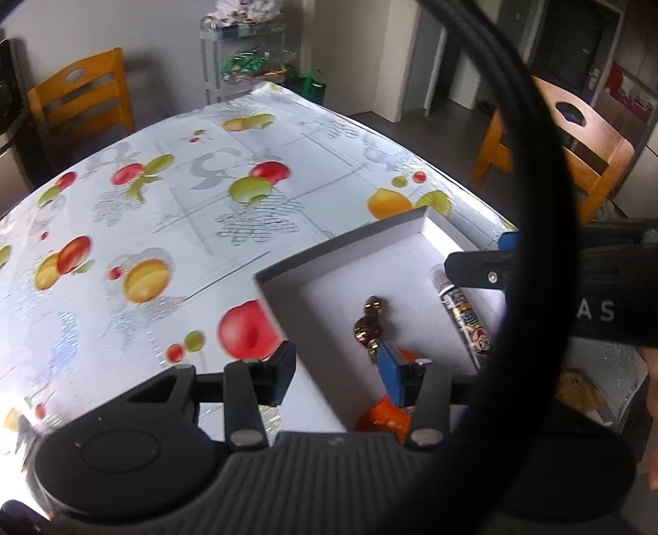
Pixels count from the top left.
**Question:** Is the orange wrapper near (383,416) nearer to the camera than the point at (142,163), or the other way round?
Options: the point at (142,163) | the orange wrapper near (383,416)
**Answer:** the orange wrapper near (383,416)

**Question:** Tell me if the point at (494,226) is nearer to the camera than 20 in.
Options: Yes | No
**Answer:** Yes

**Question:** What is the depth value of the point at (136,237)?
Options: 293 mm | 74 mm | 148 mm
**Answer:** 293 mm

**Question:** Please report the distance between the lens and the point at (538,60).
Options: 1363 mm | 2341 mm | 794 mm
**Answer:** 2341 mm

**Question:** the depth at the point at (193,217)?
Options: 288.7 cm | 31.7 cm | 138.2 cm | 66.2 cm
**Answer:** 31.7 cm

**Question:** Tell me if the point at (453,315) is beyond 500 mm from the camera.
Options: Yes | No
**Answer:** No

